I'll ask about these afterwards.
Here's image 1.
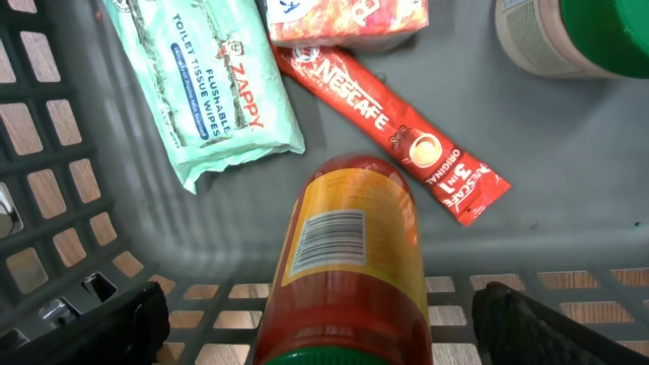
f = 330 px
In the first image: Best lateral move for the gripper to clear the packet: left.
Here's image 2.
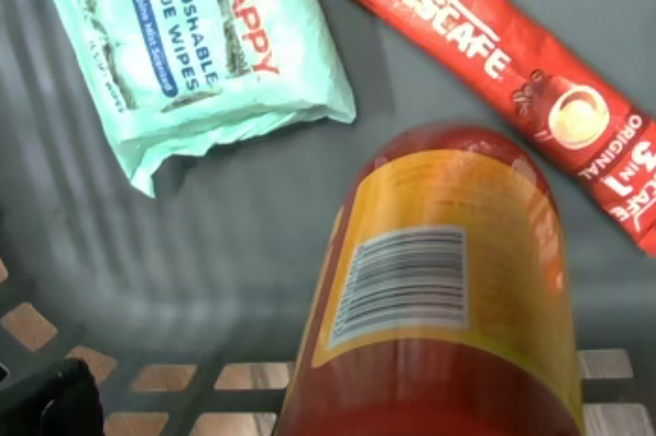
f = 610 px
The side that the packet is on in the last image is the right.
